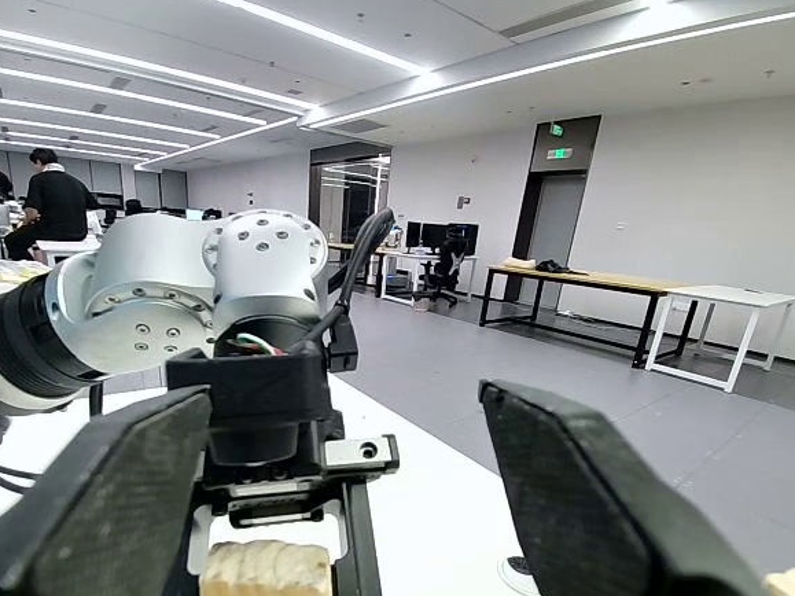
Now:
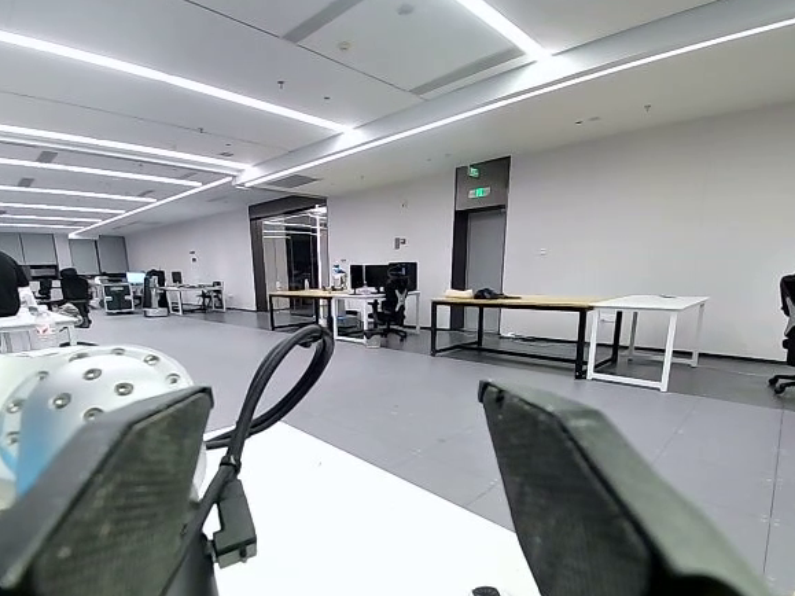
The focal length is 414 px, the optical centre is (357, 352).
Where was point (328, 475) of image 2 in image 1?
[372, 429]
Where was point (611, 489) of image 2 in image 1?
on the gripper
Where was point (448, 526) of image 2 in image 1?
[488, 495]
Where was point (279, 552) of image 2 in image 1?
hidden
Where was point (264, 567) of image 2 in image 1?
hidden
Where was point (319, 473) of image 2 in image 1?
[363, 425]
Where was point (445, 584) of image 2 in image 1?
[481, 549]
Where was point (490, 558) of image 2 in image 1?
hidden
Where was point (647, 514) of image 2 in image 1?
on the gripper
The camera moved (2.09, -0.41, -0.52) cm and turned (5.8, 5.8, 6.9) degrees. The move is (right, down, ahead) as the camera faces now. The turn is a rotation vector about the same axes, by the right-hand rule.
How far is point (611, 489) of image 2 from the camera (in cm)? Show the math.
Same point in image 1: it moves with the camera, so can't triangulate
Depth ≈ 6.0 cm
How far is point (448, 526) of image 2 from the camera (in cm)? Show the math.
Same point in image 1: (488, 495)
Lens distortion: small
Without the rotation = (488, 495) rotated by (-5.8, -5.8, -6.9) degrees = (466, 524)
Disparity in x = 466 - 448 = 18 px
Pixels from centre = 466 - 357 = 109 px
Depth = (focal length * move right - pixels from centre * move ahead) / disparity = (414 * 2.09 - 109 * (-0.52)) / 18 = (865.26 - (-56.68)) / 18 = 921.94 / 18 = 51.2 cm
